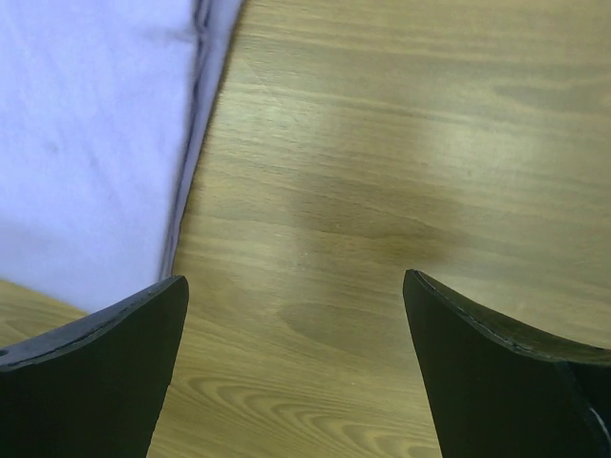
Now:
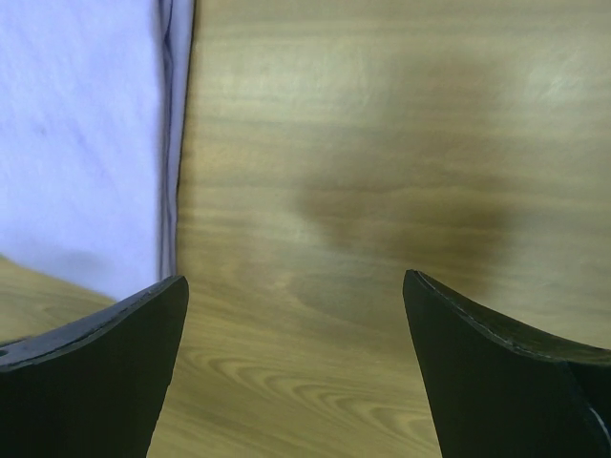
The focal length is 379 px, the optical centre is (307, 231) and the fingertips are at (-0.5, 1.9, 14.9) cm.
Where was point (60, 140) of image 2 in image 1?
[71, 160]
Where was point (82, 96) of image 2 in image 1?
[102, 123]
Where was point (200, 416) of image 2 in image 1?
[172, 435]
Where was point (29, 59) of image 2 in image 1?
[51, 81]
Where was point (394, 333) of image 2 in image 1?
[370, 358]
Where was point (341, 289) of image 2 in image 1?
[326, 316]
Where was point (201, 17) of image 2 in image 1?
[228, 73]
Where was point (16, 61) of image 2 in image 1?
[37, 82]
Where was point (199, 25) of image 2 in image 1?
[225, 79]
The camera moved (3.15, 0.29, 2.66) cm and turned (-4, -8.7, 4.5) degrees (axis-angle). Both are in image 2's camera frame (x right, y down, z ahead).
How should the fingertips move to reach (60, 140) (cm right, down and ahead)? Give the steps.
Match in image 1: (71, 160)
Lens distortion: small
With the camera's turn undone = (71, 160) rotated by (4, 8.7, -4.5) degrees = (137, 154)
Disparity in x = 137 - 60 = 77 px
Pixels from centre = 137 - 307 = -170 px
Depth = (focal length × move right - pixels from centre × move ahead) / disparity = (379 × 3.15 - (-170) × 2.66) / 77 = (1193.85 - (-452.2)) / 77 = 1646.05 / 77 = 21.4 cm
Right of the camera ≈ -14.2 cm
Down from the camera ≈ -5.2 cm
From the fingertips = (right, down, depth) - fingertips = (-14.2, -5.2, 21.4) - (-0.5, 1.9, 14.9) = (-13.7, -7.1, 6.5) cm
Is that point where the fingertips would close? no
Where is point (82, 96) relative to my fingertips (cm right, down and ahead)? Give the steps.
Match in image 1: (102, 123)
Lens distortion: small
With the camera's turn undone = (102, 123) rotated by (4, 8.7, -4.5) degrees = (160, 116)
Disparity in x = 160 - 82 = 78 px
Pixels from centre = 160 - 307 = -147 px
Depth = (focal length × move right - pixels from centre × move ahead) / disparity = (379 × 3.15 - (-147) × 2.66) / 78 = (1193.85 - (-391.02)) / 78 = 1584.87 / 78 = 20.3 cm
Right of the camera ≈ -12.2 cm
Down from the camera ≈ -7.3 cm
From the fingertips = (right, down, depth) - fingertips = (-12.2, -7.3, 20.3) - (-0.5, 1.9, 14.9) = (-11.7, -9.2, 5.4) cm
Is that point where the fingertips would close? no
